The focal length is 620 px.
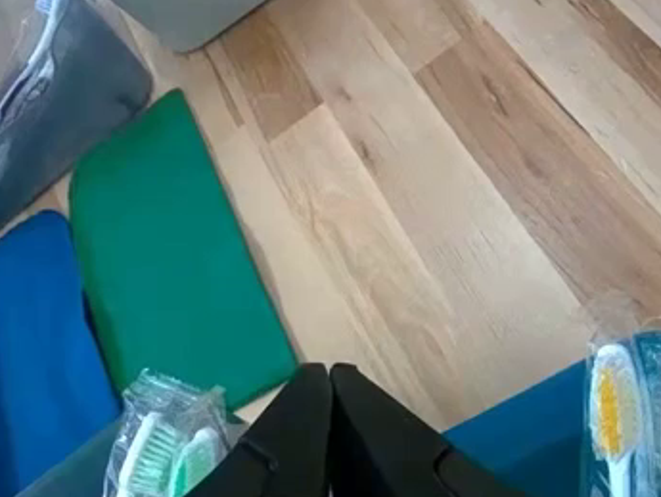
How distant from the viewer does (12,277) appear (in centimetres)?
38.5

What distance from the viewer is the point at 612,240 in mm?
261

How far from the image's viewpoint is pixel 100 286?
13.99 inches

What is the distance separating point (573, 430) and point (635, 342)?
0.036 m

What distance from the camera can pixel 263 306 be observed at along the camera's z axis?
310 mm

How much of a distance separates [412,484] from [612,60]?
0.275 metres

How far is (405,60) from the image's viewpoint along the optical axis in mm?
333

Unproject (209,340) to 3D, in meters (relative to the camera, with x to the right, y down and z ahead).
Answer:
(-0.063, 0.048, 0.315)

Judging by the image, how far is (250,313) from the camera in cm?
31.2

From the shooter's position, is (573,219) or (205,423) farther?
(573,219)

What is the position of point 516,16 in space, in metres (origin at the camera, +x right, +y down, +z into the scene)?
(0.090, -0.113, 0.317)

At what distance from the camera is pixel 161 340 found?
0.326m

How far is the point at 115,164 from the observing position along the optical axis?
1.269ft

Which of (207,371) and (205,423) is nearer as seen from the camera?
(205,423)

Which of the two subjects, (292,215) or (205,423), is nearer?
(205,423)

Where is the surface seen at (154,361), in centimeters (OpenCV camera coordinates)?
(-9.5, 6.0, 32.3)

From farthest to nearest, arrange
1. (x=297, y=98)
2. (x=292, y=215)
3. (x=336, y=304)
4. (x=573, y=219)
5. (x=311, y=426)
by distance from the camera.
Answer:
(x=297, y=98)
(x=292, y=215)
(x=336, y=304)
(x=573, y=219)
(x=311, y=426)

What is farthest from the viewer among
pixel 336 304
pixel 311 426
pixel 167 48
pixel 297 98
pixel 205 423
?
pixel 167 48

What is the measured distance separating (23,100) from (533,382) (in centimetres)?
32.4

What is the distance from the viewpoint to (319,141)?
1.102 feet

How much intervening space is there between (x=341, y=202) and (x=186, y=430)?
6.01 inches

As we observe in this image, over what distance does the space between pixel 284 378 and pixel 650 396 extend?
162mm

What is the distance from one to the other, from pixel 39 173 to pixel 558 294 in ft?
1.068
